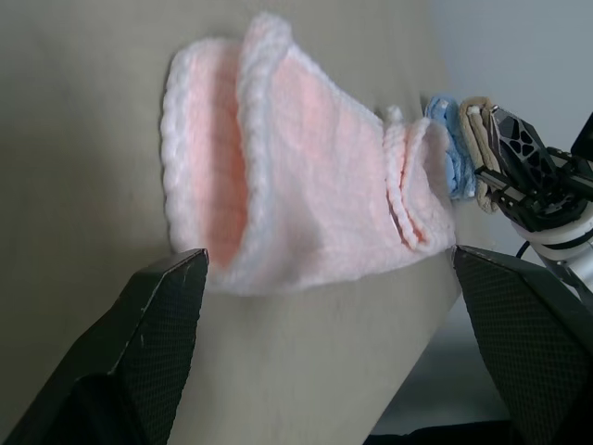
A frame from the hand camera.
- Which one is closer to the lens, the point at (272, 363) or the point at (70, 225), in this image?
- The point at (70, 225)
- Under 300 millimetres from the camera, the point at (306, 66)? (yes/no)
- Yes
- How far does the point at (382, 219) lie from the point of view of this shot?
- About 250 millimetres
- checking depth order, the point at (148, 417) or the point at (187, 301) nearer the camera?
- The point at (148, 417)
- Has the point at (448, 96) got more than 300 millimetres of space between it and the camera? (yes/no)
- Yes
